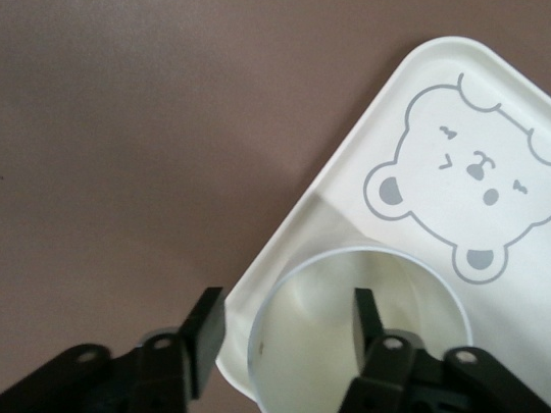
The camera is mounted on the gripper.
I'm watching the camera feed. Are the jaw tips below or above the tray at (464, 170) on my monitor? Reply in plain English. In the photo, the jaw tips are below the tray at (464, 170).
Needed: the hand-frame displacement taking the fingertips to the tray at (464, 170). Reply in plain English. Using the gripper's own axes, the move from the fingertips to the tray at (464, 170) is 9.3 cm to the right, 5.8 cm up and 5.7 cm forward.
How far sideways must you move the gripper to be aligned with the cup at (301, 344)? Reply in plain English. The sideways correction needed to align the end effector with the cup at (301, 344) is 0.5 cm to the right.
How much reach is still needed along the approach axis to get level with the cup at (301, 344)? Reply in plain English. The approach-axis offset between the TCP and the cup at (301, 344) is 2.6 cm.
